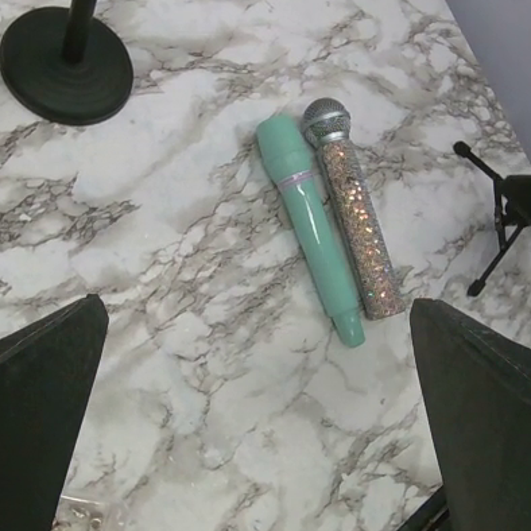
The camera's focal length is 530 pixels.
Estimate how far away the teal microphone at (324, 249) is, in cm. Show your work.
Actual span ~ 23.4 cm
Edge pixels: (270, 119), (363, 340)
Span in the image = sqrt((363 - 270)**2 + (340 - 119)**2) = 240 px
Distance from the camera = focal length * actual span / span in the image = 530 * 23.4 / 240 = 51.7 cm
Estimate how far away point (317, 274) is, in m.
0.513
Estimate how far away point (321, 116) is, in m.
0.533
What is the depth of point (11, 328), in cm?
39.2
